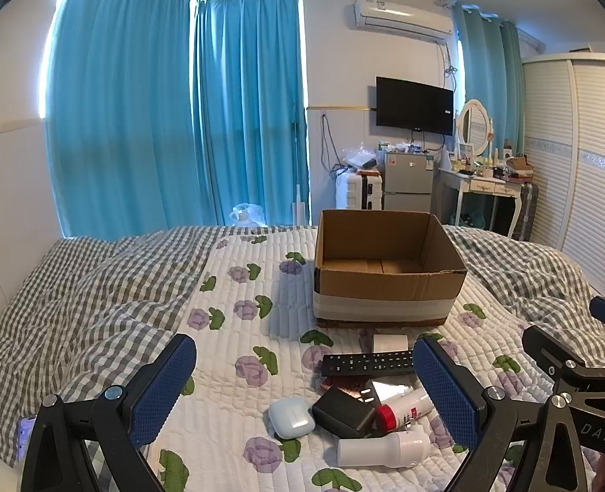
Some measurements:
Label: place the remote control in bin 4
please estimate depth for the small white box located at [390, 342]
Tell me briefly.
Close to 34.2 centimeters.

State how much farther from the camera the black remote located at [367, 362] is than the black charger located at [345, 412]. Tell me briefly.
Roughly 5.9 centimeters.

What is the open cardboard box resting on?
It is resting on a white quilted bed cover with a flower pattern.

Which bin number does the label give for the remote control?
Bin 4

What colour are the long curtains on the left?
Bright turquoise blue

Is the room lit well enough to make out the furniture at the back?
Yes, it's well enough lit

Tell me the distance between the red-capped tube located at [404, 409] and the floral quilt located at [237, 397]. Tell me briefly.
Roughly 19.7 centimeters in a straight line.

Can you tell me which is farther away, the spot located at [384, 449] or the floral quilt located at [237, 397]? Tell me briefly.
the floral quilt

